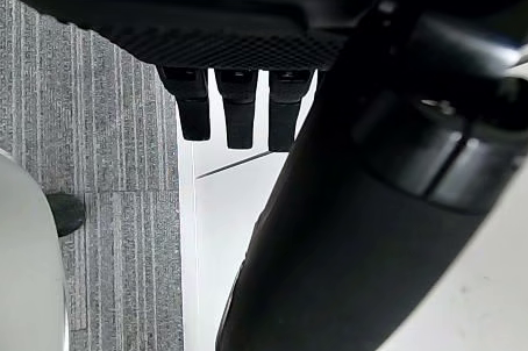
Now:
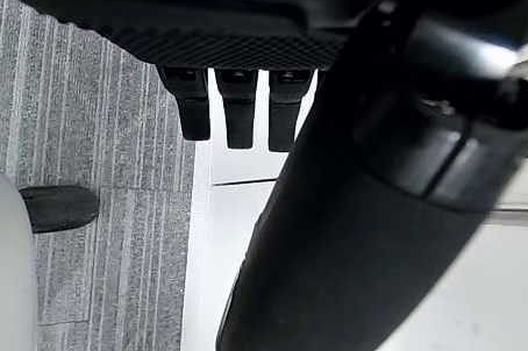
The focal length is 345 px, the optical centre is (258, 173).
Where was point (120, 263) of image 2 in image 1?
[113, 267]
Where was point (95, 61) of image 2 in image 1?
[66, 67]
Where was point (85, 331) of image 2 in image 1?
[84, 339]
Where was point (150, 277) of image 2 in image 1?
[145, 278]
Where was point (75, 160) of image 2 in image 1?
[55, 168]
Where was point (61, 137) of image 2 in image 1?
[39, 147]
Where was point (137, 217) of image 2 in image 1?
[126, 220]
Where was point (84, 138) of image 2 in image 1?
[63, 146]
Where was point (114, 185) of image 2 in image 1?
[98, 189]
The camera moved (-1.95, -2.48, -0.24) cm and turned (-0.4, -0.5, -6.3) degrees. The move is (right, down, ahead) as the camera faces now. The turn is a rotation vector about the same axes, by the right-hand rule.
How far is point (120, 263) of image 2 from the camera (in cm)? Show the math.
In image 1: (113, 267)
Lens distortion: small
Without the rotation = (113, 267) rotated by (0.4, 0.5, 6.3) degrees = (108, 248)
Shift in y = 248 - 263 = -15 px
Pixels from centre = 248 - 173 = 75 px
Depth = (focal length * move down - pixels from centre * move ahead) / shift = (345 * (-2.48) - 75 * (-0.24)) / (-15) = (-855.6 - (-18)) / (-15) = -837.6 / (-15) = 55.8 cm
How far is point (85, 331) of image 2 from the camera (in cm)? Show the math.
In image 1: (84, 339)
Lens distortion: small
Without the rotation = (84, 339) rotated by (0.4, 0.5, 6.3) degrees = (71, 316)
Shift in y = 316 - 331 = -15 px
Pixels from centre = 316 - 173 = 143 px
Depth = (focal length * move down - pixels from centre * move ahead) / shift = (345 * (-2.48) - 143 * (-0.24)) / (-15) = (-855.6 - (-34.32)) / (-15) = -821.28 / (-15) = 54.8 cm
